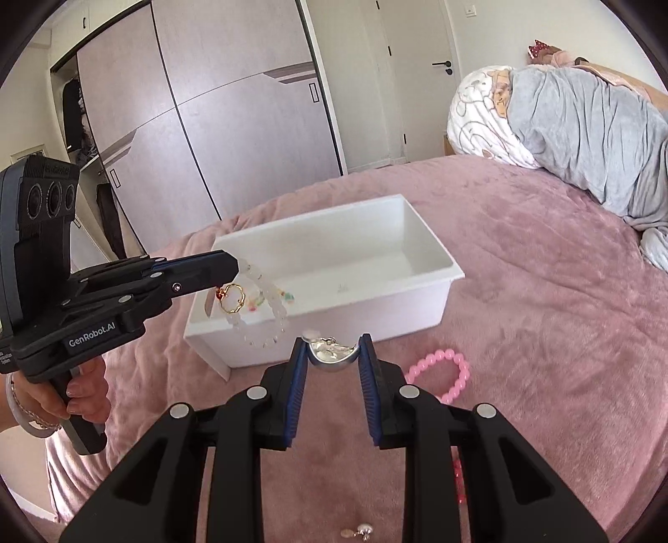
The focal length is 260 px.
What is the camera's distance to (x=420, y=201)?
520 mm

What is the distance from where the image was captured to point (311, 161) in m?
1.629

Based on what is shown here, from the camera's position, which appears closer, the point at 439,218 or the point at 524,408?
the point at 524,408

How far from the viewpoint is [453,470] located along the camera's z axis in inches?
1.78

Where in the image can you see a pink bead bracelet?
(447, 372)

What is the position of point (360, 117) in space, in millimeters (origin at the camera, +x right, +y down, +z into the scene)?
(241, -1485, 2053)

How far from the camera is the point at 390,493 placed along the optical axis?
0.532 ft

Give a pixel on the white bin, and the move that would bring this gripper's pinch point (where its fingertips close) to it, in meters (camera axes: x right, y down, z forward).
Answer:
(453,267), offset (0.116, -0.046, 0.104)

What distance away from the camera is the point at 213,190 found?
150.5cm

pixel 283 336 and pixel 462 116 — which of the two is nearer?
pixel 283 336

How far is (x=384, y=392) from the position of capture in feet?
0.262

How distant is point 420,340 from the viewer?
11.37 inches

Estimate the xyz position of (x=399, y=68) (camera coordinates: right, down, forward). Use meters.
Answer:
(0.591, -1.886, 1.686)

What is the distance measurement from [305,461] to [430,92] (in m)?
2.298

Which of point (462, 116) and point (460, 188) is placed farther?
point (462, 116)

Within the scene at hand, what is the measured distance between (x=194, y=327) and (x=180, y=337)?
0.514 feet

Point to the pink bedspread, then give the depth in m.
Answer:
(543, 334), 0.237 m

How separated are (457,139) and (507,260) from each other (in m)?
0.627

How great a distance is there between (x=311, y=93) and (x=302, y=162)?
0.493m

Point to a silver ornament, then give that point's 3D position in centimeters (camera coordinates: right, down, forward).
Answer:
(332, 355), at (-0.1, 3.5, 11.2)

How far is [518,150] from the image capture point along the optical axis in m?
0.589
